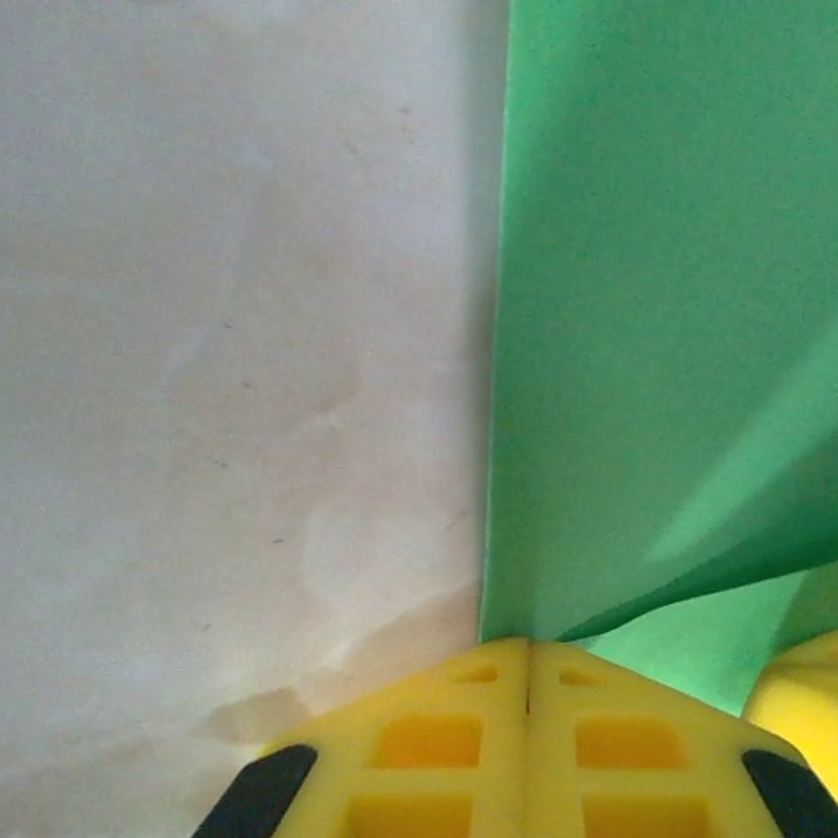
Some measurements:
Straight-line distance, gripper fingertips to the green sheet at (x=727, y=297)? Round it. approx. 0.06 metres
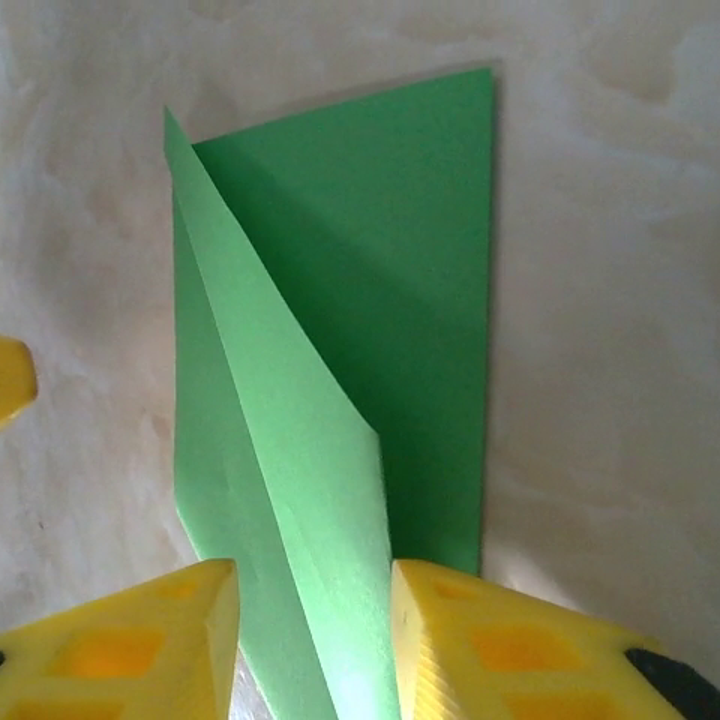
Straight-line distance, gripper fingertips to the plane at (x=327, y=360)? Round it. approx. 0.05 metres
